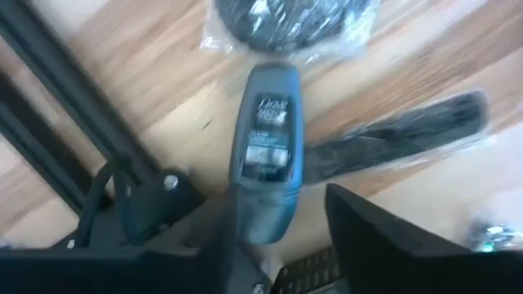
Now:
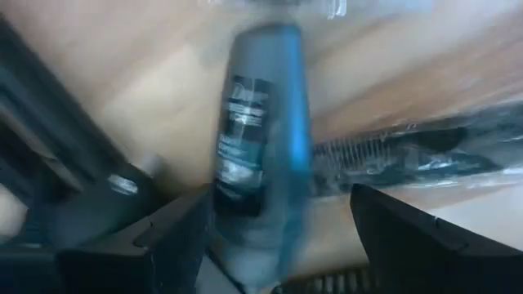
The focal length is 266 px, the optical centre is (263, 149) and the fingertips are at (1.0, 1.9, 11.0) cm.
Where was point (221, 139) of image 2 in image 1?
[253, 134]
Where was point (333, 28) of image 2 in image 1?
[308, 69]
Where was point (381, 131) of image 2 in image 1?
[346, 132]
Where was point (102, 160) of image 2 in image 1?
[148, 166]
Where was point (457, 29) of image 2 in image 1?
[381, 67]
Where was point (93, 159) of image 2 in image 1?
[142, 166]
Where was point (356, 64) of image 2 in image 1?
[324, 92]
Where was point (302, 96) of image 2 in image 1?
[301, 108]
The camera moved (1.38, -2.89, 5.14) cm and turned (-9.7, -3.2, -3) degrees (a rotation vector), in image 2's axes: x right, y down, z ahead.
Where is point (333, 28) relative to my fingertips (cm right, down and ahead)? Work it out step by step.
Same point in image 1: (308, 69)
Lens distortion: small, but the parallax is too slight for a reliable depth
Depth ≈ 10.2 cm
Right of the camera = (x − centre x) × depth ÷ focal length = (333 − 263) × 10.2 ÷ 266 = 2.7 cm
Down from the camera = (y − centre y) × depth ÷ focal length = (28 − 149) × 10.2 ÷ 266 = -4.6 cm
From the fingertips = (right, down, depth) − fingertips = (2.7, -4.6, 10.2) − (1.0, 1.9, 11.0) = (1.7, -6.5, -0.8) cm
Between the fingers? no
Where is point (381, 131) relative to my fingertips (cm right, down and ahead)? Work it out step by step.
Same point in image 1: (346, 132)
Lens distortion: small
Corrected for the turn = (346, 132) rotated by (9.7, 3.2, 3) degrees = (367, 90)
Parallax in y = 90 − 131 = -41 px
Pixels from centre = 90 − 149 = -59 px
Depth = (focal length × move down − pixels from centre × move ahead) ÷ parallax = (266 × (-2.89) − (-59) × 5.14) ÷ (-41) = (-768.74 − (-303.26)) ÷ (-41) = -465.48 ÷ (-41) = 11.4 cm
Right of the camera = (x − centre x) × depth ÷ focal length = (381 − 263) × 11.4 ÷ 266 = 5.1 cm
Down from the camera = (y − centre y) × depth ÷ focal length = (131 − 149) × 11.4 ÷ 266 = -0.8 cm
From the fingertips = (right, down, depth) − fingertips = (5.1, -0.8, 11.4) − (1.0, 1.9, 11.0) = (4.1, -2.7, 0.4) cm
Between the fingers? no
